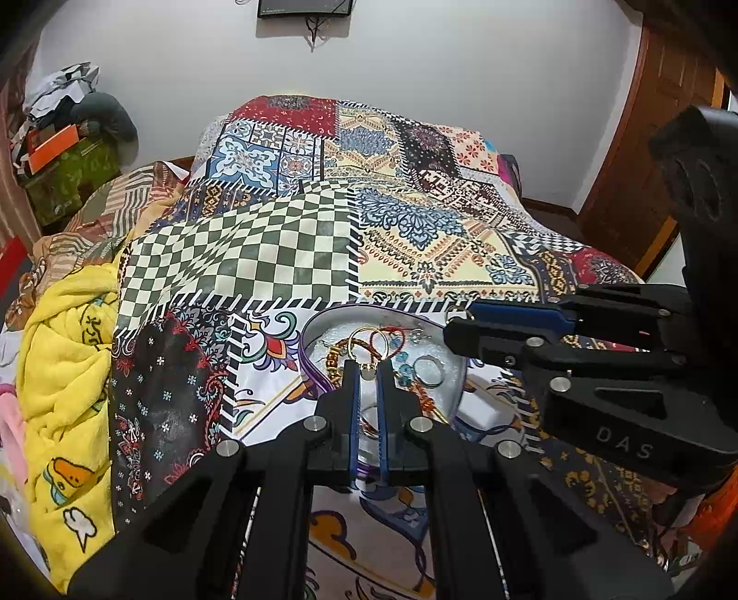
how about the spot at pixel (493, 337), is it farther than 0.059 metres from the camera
Yep
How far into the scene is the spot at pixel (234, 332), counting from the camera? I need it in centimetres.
17.7 centimetres
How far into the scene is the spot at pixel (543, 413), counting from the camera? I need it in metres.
0.069 metres
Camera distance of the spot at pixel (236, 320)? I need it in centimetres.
18.5 centimetres
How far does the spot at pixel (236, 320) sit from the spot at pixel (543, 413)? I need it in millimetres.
188 millimetres
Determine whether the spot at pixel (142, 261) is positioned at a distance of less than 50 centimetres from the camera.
Yep
